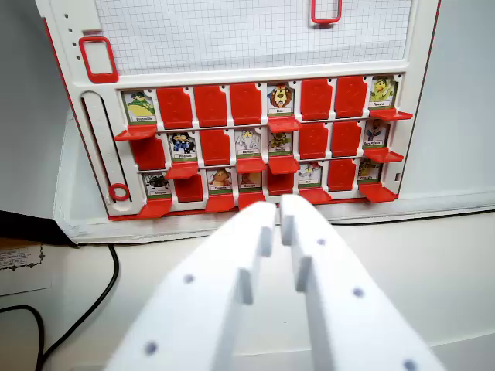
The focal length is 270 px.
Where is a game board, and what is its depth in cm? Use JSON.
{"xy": [255, 46], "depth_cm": 22.2}
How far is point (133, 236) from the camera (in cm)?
29.0
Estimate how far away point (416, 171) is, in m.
0.311
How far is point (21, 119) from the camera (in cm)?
24.7
